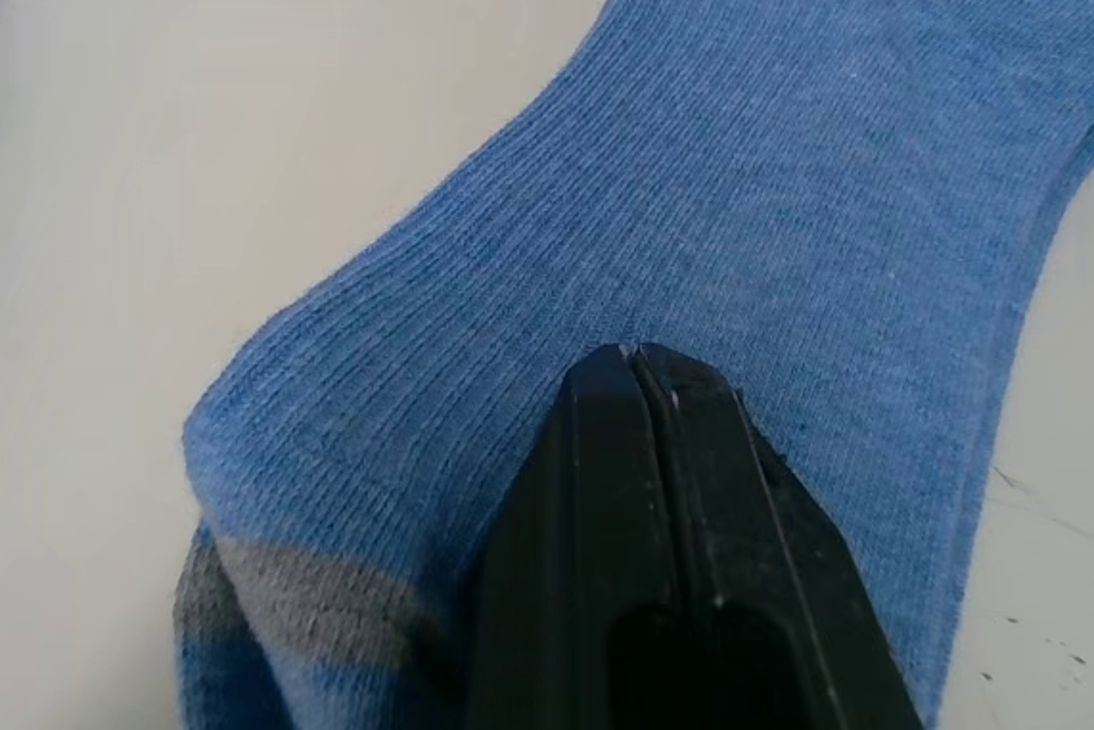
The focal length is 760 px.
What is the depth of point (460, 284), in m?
0.099
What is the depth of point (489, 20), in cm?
14.1
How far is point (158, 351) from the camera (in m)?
0.100
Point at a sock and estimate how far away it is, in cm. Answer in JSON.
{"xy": [830, 114], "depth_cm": 12.1}
